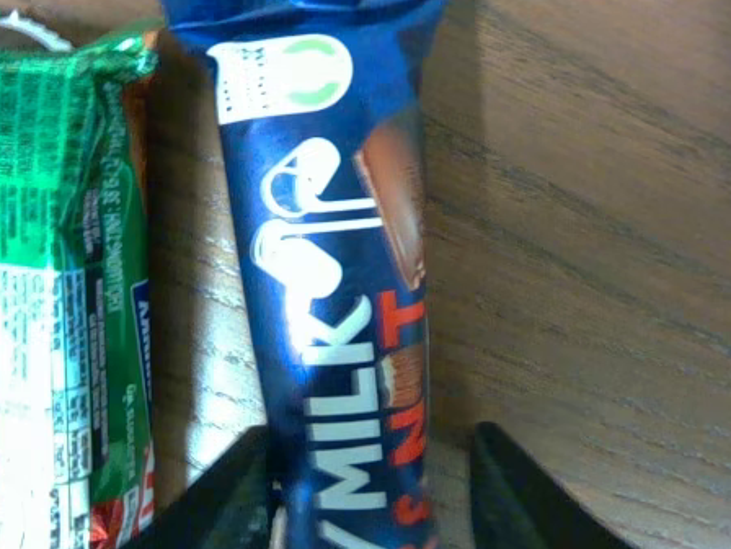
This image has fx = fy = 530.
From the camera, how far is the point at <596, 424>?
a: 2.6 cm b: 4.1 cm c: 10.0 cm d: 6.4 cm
c

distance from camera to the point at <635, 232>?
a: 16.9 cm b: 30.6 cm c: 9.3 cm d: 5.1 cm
c

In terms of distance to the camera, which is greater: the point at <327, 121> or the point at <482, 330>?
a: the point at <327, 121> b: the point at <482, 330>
b

